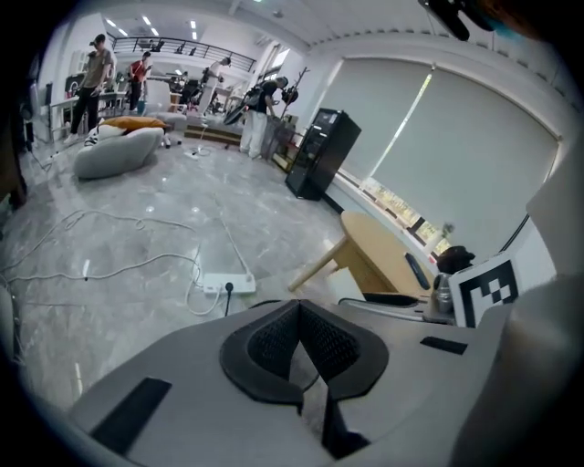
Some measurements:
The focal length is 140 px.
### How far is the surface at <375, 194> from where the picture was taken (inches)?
Approximately 64.8 inches.

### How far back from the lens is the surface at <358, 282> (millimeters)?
Roughly 412 millimeters from the viewpoint.

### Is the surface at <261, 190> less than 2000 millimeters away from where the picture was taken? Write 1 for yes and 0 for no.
1

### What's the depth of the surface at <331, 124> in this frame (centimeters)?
I'd say 113.5 centimeters.

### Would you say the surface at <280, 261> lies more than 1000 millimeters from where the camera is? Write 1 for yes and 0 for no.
0

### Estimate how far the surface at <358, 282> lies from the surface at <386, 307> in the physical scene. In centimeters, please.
roughly 32.9 centimeters

